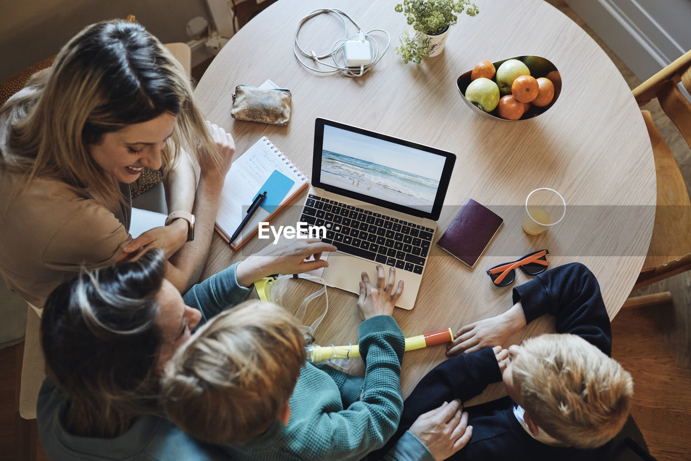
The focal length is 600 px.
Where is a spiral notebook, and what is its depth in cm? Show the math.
Location: (250, 186)
Edge pixels: (224, 239), (280, 152)
Span in the image = √((280 − 224)² + (239 − 152)²) = 103 px
Actual span ≈ 22.1 cm
Distance from the camera = focal length × actual span ÷ span in the image = 600 × 22.1 ÷ 103 = 128.7 cm
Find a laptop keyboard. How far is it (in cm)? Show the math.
Location: (370, 234)
Edge pixels: (303, 209), (427, 253)
Span in the image = √((427 − 303)² + (253 − 209)²) = 132 px
Actual span ≈ 27.0 cm
Distance from the camera = focal length × actual span ÷ span in the image = 600 × 27.0 ÷ 132 = 122.7 cm
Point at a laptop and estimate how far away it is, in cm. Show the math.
Location: (374, 204)
Edge pixels: (360, 128), (398, 307)
Span in the image = √((398 − 360)² + (307 − 128)²) = 183 px
Actual span ≈ 36.9 cm
Distance from the camera = focal length × actual span ÷ span in the image = 600 × 36.9 ÷ 183 = 121.0 cm
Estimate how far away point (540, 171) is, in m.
1.271
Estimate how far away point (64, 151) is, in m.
1.018
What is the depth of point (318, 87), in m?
1.357
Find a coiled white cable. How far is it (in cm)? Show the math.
Location: (339, 46)
Edge pixels: (294, 41), (385, 52)
Span in the image = √((385 − 294)² + (52 − 41)²) = 92 px
Actual span ≈ 21.1 cm
Distance from the camera = focal length × actual span ÷ span in the image = 600 × 21.1 ÷ 92 = 137.6 cm
